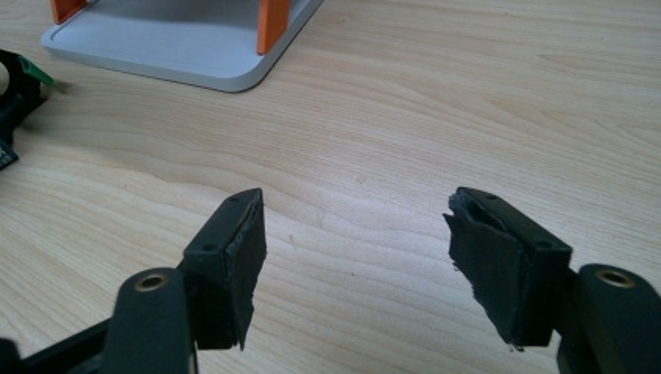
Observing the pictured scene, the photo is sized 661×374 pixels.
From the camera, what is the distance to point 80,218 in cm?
21.1

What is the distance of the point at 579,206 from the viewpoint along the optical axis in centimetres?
17.5

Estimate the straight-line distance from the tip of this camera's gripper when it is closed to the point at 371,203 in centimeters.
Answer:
8.0

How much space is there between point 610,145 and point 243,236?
217mm

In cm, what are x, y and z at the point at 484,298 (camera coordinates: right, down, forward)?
(3.9, 2.9, 8.6)

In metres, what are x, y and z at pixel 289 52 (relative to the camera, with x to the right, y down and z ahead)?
(-0.034, -0.111, 0.279)

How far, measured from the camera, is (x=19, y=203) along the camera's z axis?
0.224 meters

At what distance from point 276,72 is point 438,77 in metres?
0.123

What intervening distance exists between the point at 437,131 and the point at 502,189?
0.053 m

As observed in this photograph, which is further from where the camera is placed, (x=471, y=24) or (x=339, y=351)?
(x=471, y=24)

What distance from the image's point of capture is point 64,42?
315 mm

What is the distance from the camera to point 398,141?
21.3cm

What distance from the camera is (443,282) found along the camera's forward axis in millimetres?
162

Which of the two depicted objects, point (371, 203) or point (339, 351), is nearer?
point (339, 351)

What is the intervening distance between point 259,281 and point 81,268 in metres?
0.106

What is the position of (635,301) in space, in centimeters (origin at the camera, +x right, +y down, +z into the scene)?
(5.2, 2.0, 5.8)

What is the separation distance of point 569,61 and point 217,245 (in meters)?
0.270

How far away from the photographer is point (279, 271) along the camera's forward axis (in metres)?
0.175

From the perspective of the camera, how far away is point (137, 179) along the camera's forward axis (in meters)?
0.222

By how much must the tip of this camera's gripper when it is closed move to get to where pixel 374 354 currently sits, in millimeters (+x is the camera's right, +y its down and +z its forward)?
(11, 67, 36)

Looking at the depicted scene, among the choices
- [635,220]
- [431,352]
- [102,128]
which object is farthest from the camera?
[102,128]

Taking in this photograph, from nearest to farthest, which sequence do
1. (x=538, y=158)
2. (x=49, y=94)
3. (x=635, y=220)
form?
(x=635, y=220), (x=538, y=158), (x=49, y=94)

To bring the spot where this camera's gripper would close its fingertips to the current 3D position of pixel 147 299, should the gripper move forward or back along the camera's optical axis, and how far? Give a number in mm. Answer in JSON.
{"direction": "back", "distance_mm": 53}

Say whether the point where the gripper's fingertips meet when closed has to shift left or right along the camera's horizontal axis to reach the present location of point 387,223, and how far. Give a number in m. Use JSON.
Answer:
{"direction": "right", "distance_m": 0.022}

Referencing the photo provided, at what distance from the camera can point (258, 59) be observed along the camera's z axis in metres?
0.254

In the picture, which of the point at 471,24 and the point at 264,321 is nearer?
the point at 264,321

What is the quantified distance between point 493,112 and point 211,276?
0.207 m
